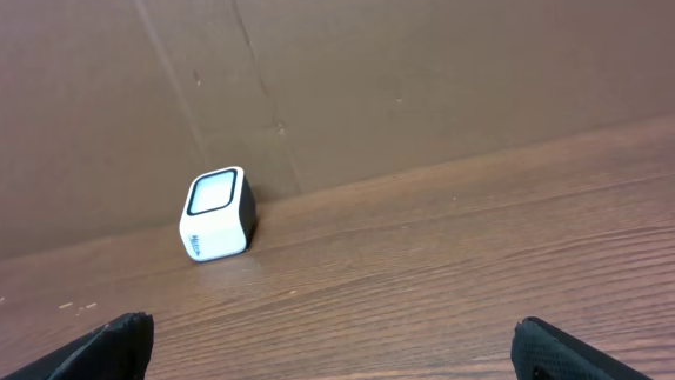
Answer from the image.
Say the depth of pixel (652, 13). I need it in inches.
I'd estimate 20.1 in.
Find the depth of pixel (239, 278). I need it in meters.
It's roughly 0.481 m from the lens.
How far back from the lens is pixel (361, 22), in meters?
0.545 m or so.
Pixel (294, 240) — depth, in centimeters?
52.9 cm.
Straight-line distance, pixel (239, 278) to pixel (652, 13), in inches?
Just about 25.3 in.
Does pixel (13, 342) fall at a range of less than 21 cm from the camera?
No
